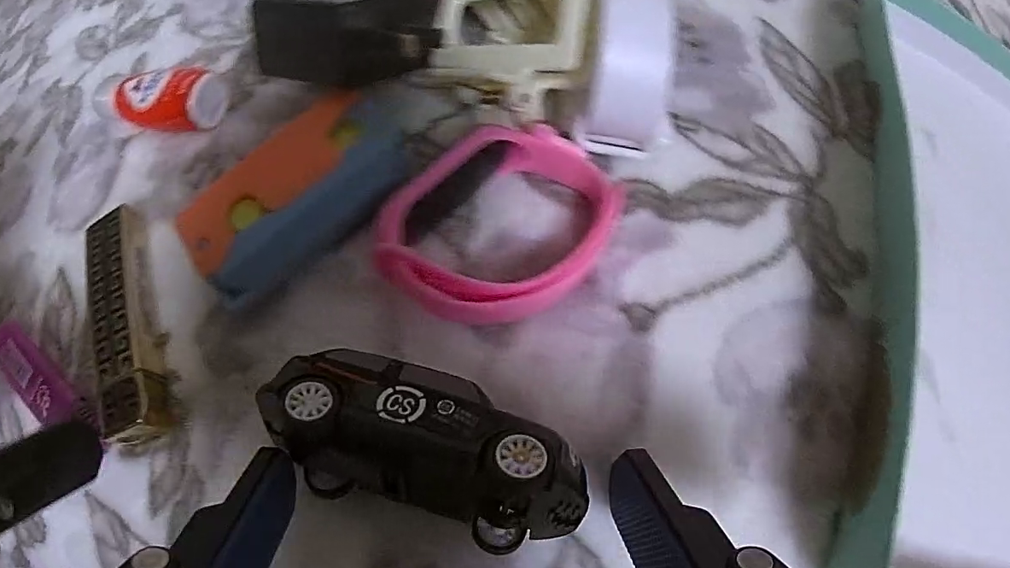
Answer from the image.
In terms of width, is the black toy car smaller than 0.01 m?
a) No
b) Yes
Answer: a) No
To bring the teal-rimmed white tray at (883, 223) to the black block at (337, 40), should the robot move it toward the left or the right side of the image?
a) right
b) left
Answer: b) left
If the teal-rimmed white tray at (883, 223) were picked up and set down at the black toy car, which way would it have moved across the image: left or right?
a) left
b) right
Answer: a) left
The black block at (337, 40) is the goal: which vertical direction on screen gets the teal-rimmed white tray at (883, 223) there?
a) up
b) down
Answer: a) up
